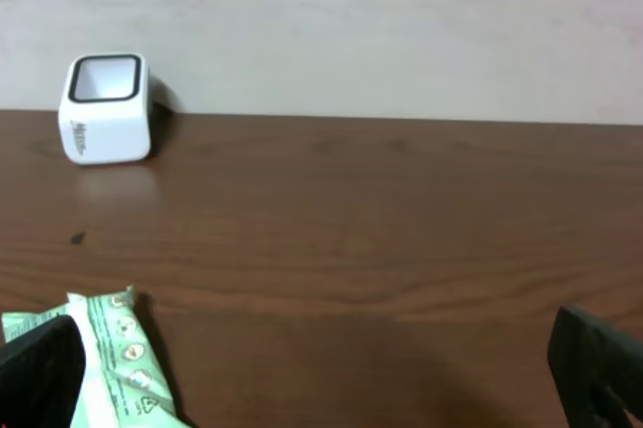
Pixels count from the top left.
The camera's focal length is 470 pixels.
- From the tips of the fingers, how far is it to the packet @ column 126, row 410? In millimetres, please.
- 183 millimetres, roughly.
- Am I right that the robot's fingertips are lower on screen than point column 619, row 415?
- No.
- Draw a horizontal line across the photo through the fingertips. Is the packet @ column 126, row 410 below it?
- Yes.
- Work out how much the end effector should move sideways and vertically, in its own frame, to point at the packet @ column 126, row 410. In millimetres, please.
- It's 92 millimetres to the left and 129 millimetres down in the gripper's frame.
